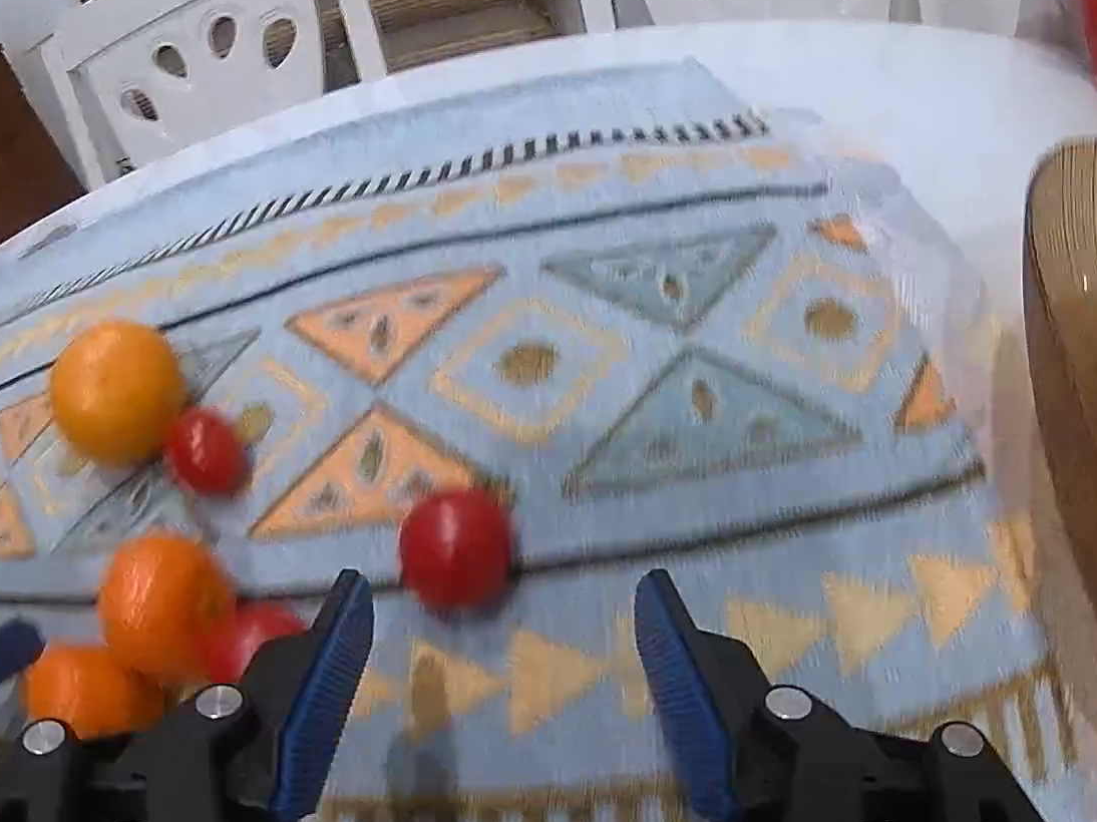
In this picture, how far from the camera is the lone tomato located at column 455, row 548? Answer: 14.5 centimeters
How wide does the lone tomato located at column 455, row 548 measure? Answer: 3.0 centimeters
